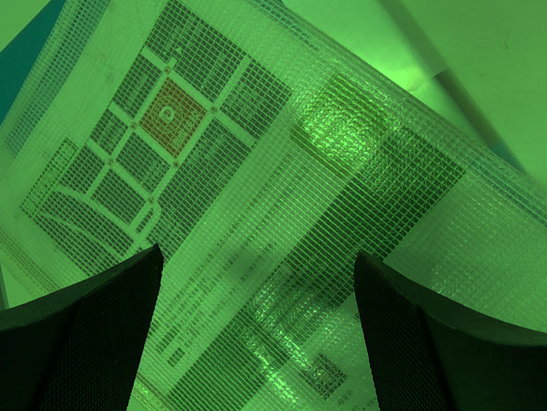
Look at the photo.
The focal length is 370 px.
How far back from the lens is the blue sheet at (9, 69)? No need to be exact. around 24cm
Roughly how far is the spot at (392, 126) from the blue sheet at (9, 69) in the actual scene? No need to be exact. around 25cm
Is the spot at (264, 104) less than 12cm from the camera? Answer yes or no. no
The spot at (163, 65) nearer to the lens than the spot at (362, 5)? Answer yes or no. no
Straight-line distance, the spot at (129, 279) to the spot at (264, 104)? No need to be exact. around 12cm
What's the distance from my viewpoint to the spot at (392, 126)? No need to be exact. around 18cm
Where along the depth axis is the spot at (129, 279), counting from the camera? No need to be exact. around 12cm
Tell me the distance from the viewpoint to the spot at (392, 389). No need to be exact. around 10cm
